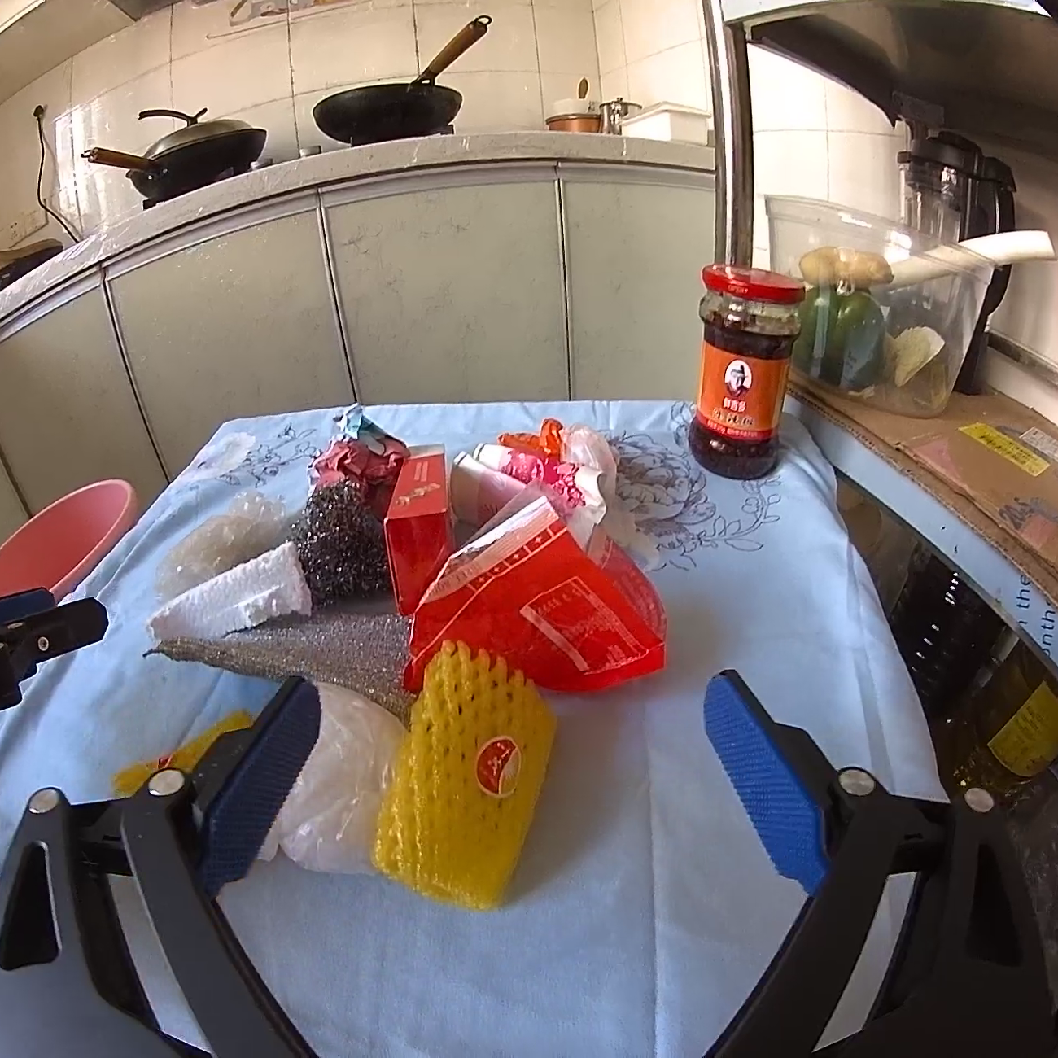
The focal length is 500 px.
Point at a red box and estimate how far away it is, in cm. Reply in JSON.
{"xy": [417, 523], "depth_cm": 17.8}
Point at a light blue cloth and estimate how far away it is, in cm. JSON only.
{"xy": [648, 912], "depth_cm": 12.2}
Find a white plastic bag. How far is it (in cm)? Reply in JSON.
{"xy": [327, 820], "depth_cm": 12.0}
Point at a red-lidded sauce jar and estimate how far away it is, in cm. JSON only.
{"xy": [747, 306], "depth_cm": 24.3}
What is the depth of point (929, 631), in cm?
45.9
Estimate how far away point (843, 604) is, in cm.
21.1
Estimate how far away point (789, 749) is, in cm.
7.6
